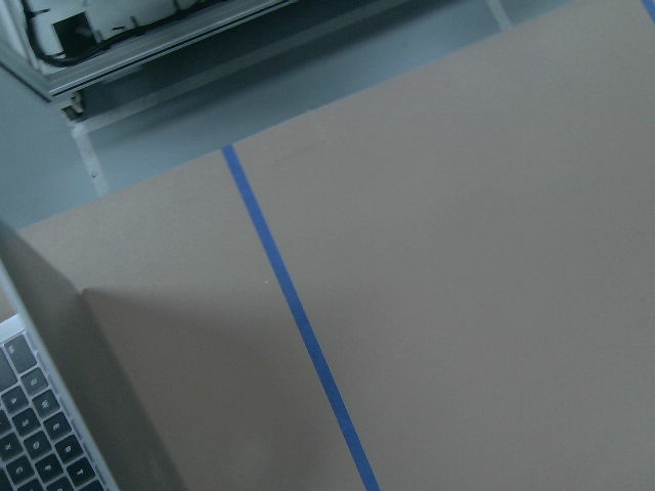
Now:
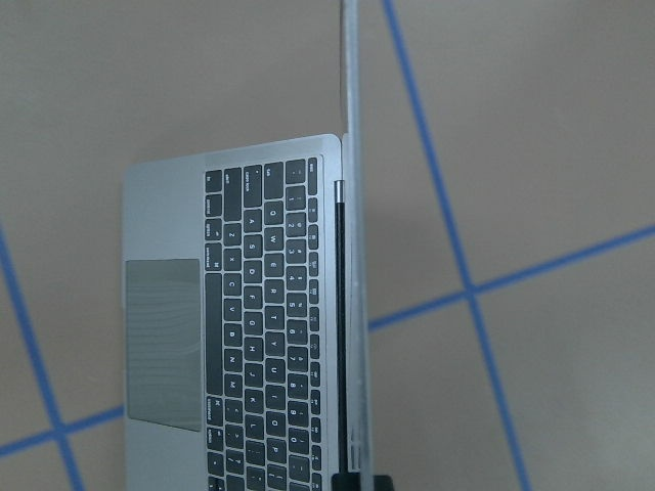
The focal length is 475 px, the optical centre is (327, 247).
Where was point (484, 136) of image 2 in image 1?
out of view
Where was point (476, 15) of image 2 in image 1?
out of view
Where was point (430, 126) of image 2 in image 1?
out of view
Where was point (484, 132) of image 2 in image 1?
out of view
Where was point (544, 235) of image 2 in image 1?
out of view
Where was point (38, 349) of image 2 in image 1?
out of view
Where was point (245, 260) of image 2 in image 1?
out of view
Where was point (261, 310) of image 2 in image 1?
out of view
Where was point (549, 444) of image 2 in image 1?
out of view
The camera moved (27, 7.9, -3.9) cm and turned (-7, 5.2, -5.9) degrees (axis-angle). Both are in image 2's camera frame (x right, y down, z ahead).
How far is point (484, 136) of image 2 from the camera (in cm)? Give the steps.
Same point in image 1: out of view, so can't triangulate
Depth ~ 47.2 cm
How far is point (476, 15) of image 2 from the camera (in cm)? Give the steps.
Same point in image 1: out of view, so can't triangulate
Depth ~ 47.5 cm
